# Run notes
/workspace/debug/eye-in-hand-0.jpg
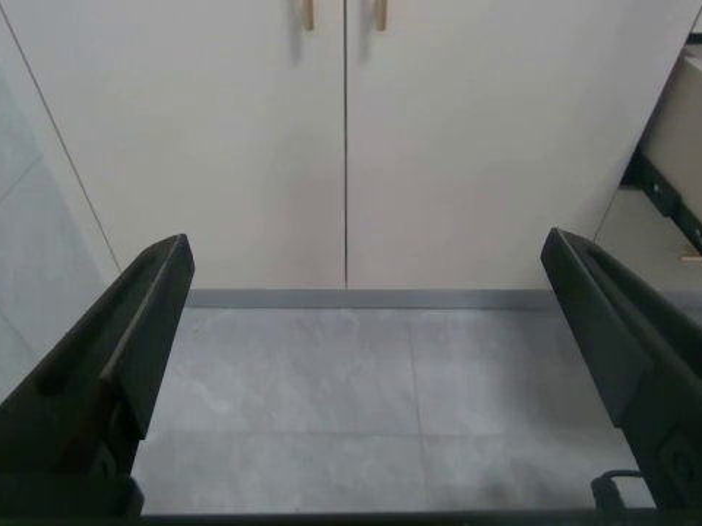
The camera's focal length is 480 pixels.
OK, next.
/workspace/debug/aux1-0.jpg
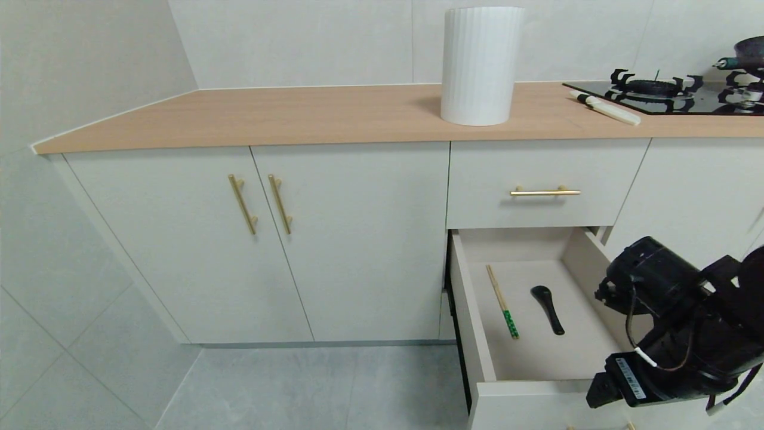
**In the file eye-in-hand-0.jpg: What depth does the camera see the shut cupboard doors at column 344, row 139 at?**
68.1 cm

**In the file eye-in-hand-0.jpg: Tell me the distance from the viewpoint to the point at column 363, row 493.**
75.1 cm

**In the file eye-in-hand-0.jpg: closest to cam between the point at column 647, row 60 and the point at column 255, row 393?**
the point at column 647, row 60

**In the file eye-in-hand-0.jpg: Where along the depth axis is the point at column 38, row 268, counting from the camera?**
68.8 cm

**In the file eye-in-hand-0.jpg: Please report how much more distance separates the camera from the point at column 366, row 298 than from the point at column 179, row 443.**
21.0 cm

